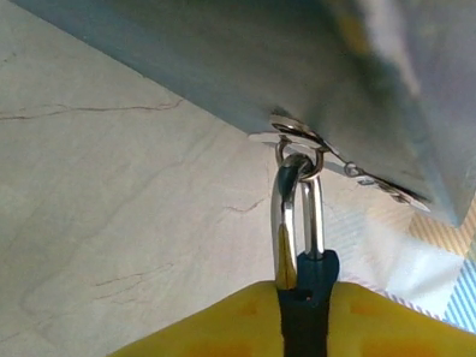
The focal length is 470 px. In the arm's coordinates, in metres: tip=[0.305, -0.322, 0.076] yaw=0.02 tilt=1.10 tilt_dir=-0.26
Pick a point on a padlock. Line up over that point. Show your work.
Padlock: at (308, 265)
Where the gripper would land: (100, 211)
Gap right in the picture ≈ 0.004 m
Gap up in the picture ≈ 0.010 m, ignoring height (the point only appears below the landing spot because of the viewpoint)
Picture right, in the arm's axes = (cos(yaw), sin(yaw)) = (cos(0.02), sin(0.02)) = (1.000, 0.020)
Picture up, in the arm's axes = (-sin(yaw), cos(yaw)) = (-0.020, 1.000)
Move = gap right × picture right + gap up × picture up = 0.004 × (1.000, 0.020) + 0.010 × (-0.020, 1.000) = (0.004, 0.010) m
Target = tip + move = (0.305, -0.322) + (0.004, 0.010) = (0.309, -0.312) m
Length of the move = √(0.004² + 0.010²) = 0.011 m
Lined up to begin with (within 0.02 m)? 0.011 < 0.02, so yes
